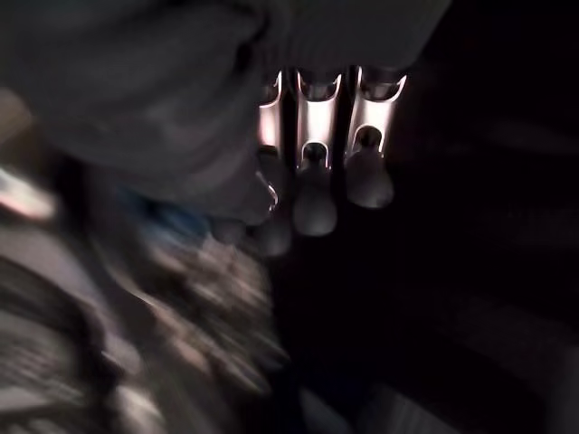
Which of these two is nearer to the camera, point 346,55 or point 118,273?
point 346,55

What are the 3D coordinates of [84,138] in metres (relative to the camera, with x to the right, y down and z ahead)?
(-0.036, -0.017, 0.054)

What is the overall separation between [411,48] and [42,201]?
167mm

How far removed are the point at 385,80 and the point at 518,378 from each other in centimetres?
14.7

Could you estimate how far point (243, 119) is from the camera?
6.2cm

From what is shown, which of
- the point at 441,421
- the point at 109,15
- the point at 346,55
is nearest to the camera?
the point at 109,15

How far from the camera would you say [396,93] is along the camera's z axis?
0.094 meters

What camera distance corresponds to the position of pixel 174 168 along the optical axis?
0.062 m

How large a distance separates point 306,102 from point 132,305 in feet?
0.448

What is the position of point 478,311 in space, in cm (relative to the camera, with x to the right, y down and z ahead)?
(9.5, 3.8, 13.5)

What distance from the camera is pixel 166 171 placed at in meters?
0.063

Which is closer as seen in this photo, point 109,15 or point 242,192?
point 109,15

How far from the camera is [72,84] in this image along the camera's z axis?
4.5 centimetres

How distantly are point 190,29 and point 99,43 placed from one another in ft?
0.043

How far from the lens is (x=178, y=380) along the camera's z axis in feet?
0.516

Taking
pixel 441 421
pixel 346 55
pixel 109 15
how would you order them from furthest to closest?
pixel 441 421 > pixel 346 55 > pixel 109 15

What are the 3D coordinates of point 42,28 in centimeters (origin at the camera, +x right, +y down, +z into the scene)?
(-3.2, -2.7, 3.8)

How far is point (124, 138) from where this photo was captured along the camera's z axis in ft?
0.179

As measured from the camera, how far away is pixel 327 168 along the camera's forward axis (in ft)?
0.388

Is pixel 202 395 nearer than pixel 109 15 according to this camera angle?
No

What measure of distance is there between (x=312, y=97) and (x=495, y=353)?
14.3cm

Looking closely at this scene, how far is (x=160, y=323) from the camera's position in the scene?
16.1 cm

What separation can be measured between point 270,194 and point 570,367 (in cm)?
14.9
